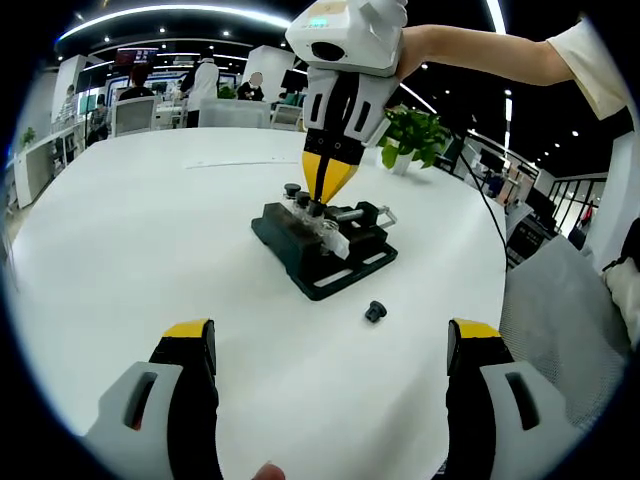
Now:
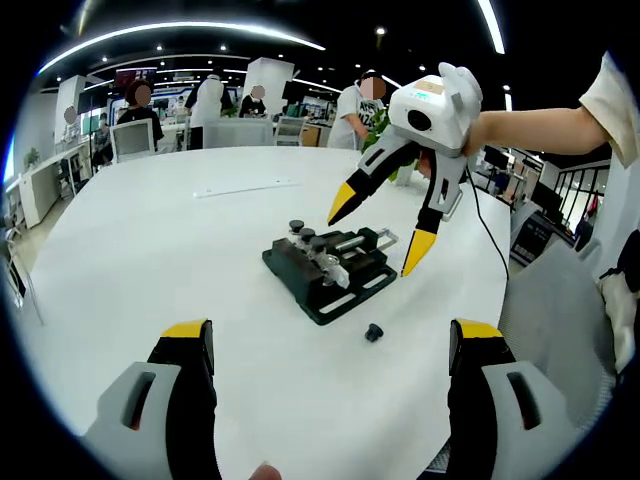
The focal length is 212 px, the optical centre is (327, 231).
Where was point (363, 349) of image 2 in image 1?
[364, 328]
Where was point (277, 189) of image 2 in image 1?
[271, 165]
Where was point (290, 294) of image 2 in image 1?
[281, 265]
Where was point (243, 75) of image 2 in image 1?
[243, 62]
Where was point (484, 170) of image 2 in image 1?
[479, 172]
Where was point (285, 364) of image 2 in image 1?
[271, 344]
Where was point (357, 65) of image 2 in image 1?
hidden
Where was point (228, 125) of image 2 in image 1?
[225, 107]
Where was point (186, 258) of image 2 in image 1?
[168, 223]
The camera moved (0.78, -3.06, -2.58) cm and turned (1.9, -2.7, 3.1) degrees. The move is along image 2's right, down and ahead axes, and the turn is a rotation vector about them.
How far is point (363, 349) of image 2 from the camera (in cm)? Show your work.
Same point in image 1: (364, 328)
Lens distortion: too large to triangulate
Depth ≈ 19.0 cm
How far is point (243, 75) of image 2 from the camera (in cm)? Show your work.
Same point in image 1: (243, 62)
Lens distortion: too large to triangulate
Depth ≈ 461.7 cm
